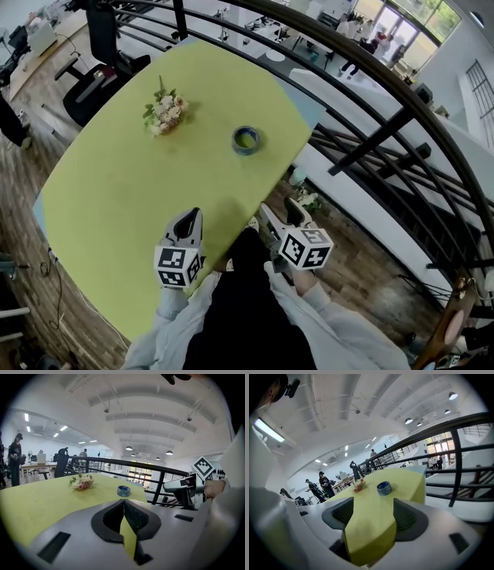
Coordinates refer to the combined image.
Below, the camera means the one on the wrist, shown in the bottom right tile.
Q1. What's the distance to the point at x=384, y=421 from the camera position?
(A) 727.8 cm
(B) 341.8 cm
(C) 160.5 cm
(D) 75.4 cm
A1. B

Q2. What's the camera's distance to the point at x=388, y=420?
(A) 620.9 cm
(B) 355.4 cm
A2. B

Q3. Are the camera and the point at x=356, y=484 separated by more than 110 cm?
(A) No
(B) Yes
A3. A

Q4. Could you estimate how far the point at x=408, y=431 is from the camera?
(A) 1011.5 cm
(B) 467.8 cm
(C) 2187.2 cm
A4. B

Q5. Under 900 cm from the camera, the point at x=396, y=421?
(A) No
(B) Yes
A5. B

